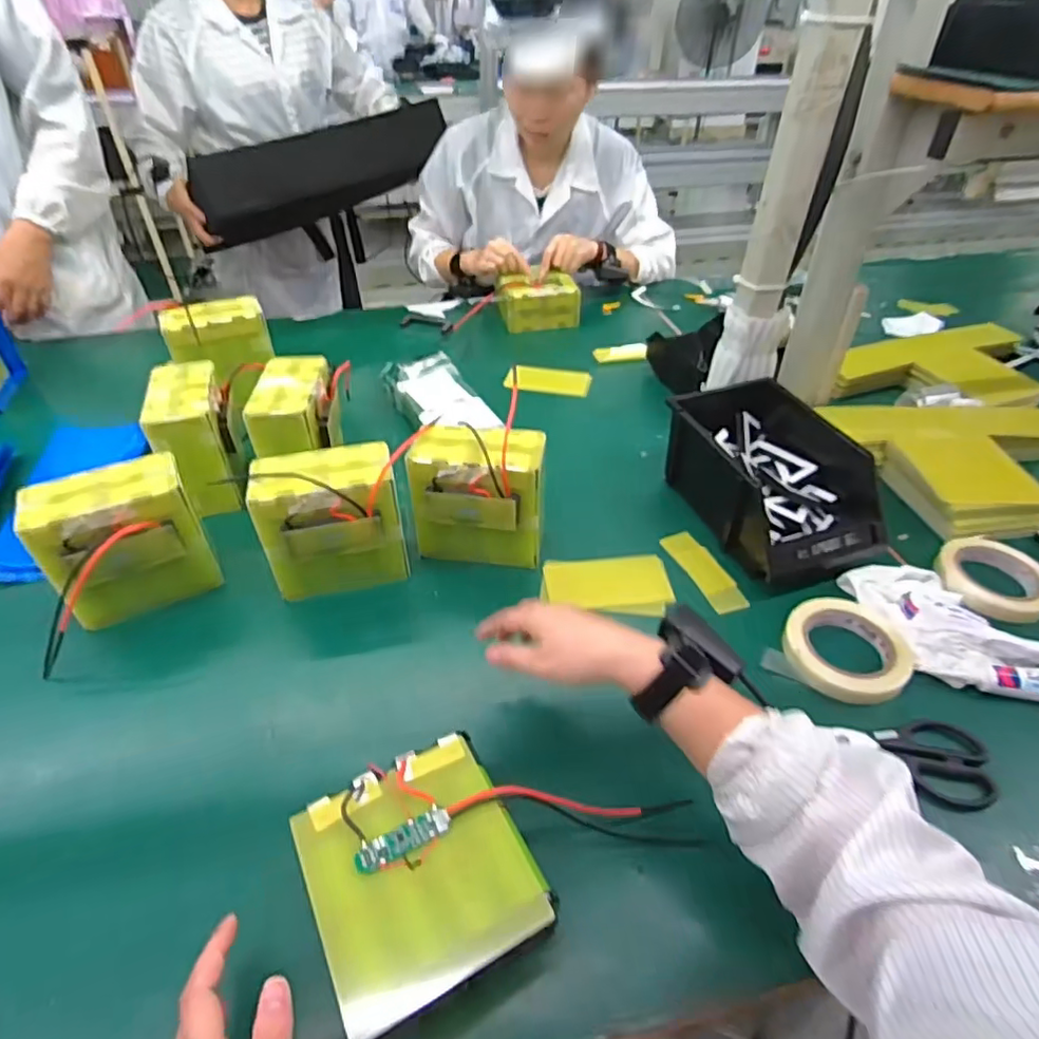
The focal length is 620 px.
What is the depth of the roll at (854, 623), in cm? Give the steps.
Endpoints: (782, 652), (912, 653)
True size ≈ 13.1 cm
Size in pixels = √((912 - 782)² + (653 - 652)²) = 130 px
Depth = focal length × true size / size in pixels = 620 × 13.1 / 130 = 62.5 cm
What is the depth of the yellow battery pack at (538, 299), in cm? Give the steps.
Endpoints: (497, 302), (581, 302)
True size ≈ 16.4 cm
Size in pixels = 581 - 497 = 84 px
Depth = focal length × true size / size in pixels = 620 × 16.4 / 84 = 121.0 cm
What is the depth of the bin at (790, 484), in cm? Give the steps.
Endpoints: (665, 481), (877, 481)
True size ≈ 25.9 cm
Size in pixels = 877 - 665 = 212 px
Depth = focal length × true size / size in pixels = 620 × 25.9 / 212 = 75.7 cm
